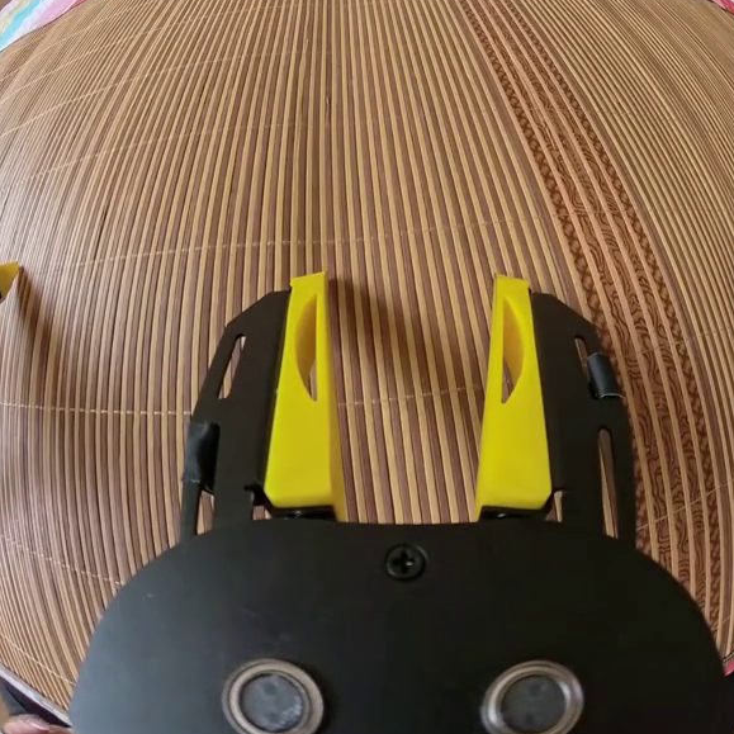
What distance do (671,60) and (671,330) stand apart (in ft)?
0.977

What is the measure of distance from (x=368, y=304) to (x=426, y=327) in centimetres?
2.7

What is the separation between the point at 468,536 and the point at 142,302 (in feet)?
0.575

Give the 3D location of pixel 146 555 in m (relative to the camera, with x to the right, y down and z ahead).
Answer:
(-0.102, 0.091, 0.140)

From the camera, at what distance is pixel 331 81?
6.90 inches

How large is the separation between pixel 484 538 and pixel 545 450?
2.7cm

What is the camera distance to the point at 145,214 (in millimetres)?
167

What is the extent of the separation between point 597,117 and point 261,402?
253mm

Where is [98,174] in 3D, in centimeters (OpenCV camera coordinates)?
(-18.2, -11.3, 17.4)

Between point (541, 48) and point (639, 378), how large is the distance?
24.7cm

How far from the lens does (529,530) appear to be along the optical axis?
53 mm

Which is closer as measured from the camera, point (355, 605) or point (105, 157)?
point (355, 605)

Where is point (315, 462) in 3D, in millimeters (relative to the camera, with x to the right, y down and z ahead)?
(-11, 20, 75)

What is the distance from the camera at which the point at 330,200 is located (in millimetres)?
161

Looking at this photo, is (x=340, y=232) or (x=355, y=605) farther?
(x=340, y=232)

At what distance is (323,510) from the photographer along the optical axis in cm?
6.9

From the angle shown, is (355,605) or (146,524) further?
(146,524)

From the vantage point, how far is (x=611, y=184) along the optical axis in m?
0.153

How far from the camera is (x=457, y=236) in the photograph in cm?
15.5

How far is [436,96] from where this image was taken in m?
0.169

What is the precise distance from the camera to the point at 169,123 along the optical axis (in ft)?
0.581
